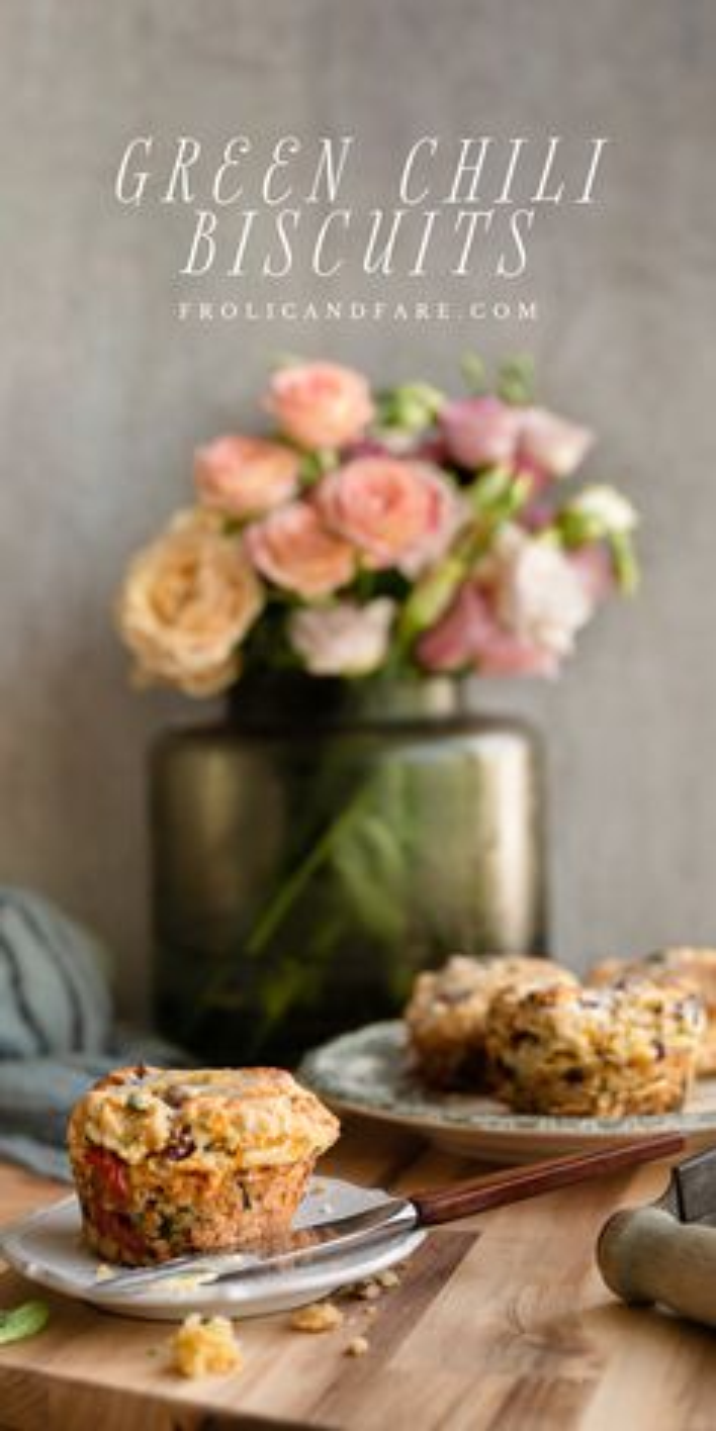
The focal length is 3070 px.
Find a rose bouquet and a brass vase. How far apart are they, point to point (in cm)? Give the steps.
Rose bouquet: at (380, 538), depth ≈ 122.0 cm
Brass vase: at (335, 859), depth ≈ 124.9 cm
Offset across the image ≈ 13.0 cm
Depth offset = 124.9 − 122.0 = 2.9 cm
Total distance = √(offset across the image² + depth offset²) = √(13.0² + 2.9²) = 13.3 cm
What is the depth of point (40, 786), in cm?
138.9
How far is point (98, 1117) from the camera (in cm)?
92.2
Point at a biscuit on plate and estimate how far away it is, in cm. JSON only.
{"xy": [192, 1159], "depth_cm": 91.2}
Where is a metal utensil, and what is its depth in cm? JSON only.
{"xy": [401, 1214], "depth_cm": 92.7}
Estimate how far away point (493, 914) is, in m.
1.272
